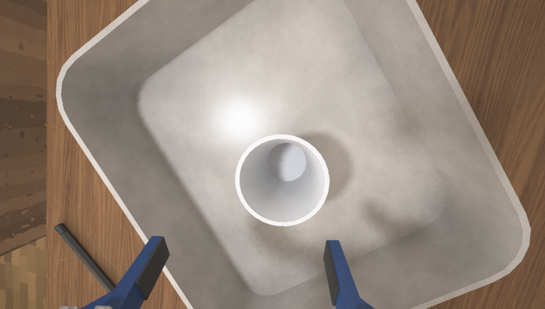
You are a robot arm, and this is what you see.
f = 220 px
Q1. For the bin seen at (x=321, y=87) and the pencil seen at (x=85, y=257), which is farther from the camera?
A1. The pencil is deeper.

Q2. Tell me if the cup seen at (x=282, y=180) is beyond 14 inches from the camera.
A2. No.

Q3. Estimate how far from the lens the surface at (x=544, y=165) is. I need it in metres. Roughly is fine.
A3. Estimated at 0.21 metres.

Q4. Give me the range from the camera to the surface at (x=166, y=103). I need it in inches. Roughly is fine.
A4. 10 inches.

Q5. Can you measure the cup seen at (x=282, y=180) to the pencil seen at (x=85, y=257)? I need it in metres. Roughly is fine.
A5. I'd say 0.27 metres.

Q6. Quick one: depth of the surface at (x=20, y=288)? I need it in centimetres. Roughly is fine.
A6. 132 centimetres, roughly.

